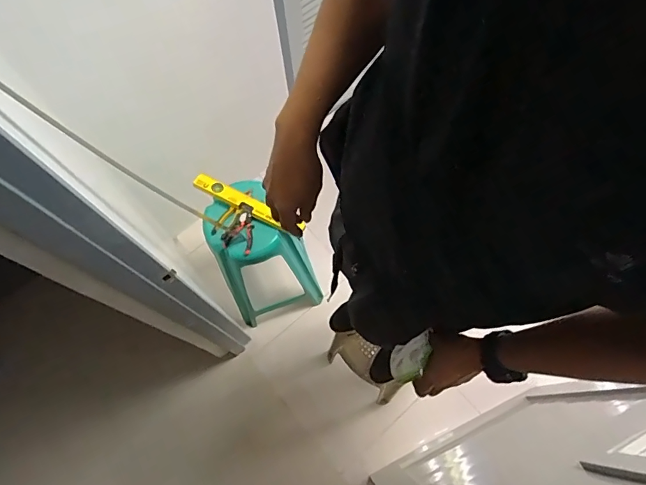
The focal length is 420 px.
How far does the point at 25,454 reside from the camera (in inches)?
73.85

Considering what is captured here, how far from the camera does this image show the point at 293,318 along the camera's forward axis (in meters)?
1.94

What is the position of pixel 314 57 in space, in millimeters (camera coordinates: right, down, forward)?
(-10, -213, 489)

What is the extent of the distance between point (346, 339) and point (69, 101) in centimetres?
122.5

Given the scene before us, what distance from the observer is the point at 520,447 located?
1.15 metres

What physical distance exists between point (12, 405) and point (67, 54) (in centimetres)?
159.8

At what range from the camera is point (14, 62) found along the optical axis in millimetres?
1146

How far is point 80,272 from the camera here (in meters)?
0.80

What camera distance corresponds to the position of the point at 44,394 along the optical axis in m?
2.03

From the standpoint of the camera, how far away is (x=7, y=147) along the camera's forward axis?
52.9cm

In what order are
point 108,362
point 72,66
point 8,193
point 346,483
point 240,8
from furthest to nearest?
1. point 108,362
2. point 346,483
3. point 240,8
4. point 72,66
5. point 8,193

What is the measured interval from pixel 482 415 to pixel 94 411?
184.5 centimetres

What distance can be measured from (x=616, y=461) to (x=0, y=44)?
1580 mm

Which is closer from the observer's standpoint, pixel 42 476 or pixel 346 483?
pixel 346 483

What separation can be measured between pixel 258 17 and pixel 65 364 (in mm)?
1867

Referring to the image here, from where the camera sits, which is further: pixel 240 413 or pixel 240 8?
pixel 240 413

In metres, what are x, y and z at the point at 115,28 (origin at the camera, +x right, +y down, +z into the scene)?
(-0.624, -0.643, 1.273)

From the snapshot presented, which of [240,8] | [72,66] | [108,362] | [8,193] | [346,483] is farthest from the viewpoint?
[108,362]

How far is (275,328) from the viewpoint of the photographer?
193.0cm

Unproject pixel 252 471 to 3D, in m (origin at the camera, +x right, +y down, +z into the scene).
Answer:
(-0.285, 0.926, 1.711)

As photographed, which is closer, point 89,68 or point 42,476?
point 89,68

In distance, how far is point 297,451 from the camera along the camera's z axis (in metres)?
1.73

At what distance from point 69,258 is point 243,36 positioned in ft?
3.84
